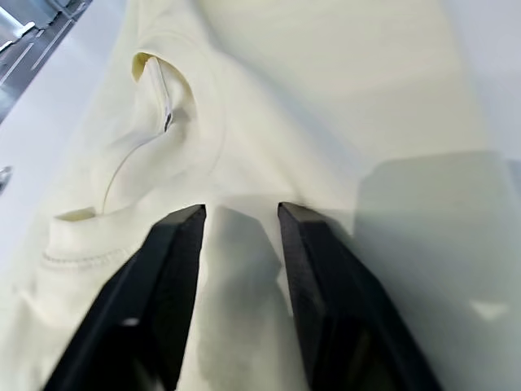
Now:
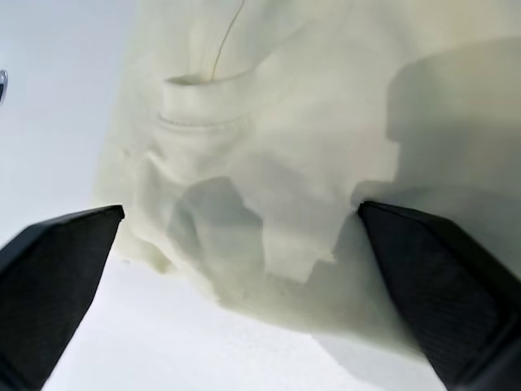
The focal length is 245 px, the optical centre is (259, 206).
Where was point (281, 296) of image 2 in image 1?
out of view
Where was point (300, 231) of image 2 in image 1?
out of view
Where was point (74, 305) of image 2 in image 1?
on the gripper
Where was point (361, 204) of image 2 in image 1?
moved
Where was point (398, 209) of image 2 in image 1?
on the gripper
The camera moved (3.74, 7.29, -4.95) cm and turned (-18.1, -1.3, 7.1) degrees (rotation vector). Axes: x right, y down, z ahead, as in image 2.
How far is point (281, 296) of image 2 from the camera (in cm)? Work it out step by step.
In image 1: out of view, so can't triangulate
Estimated depth ≈ 8.9 cm
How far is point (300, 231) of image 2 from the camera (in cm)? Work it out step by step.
In image 1: out of view, so can't triangulate
Estimated depth ≈ 9.1 cm
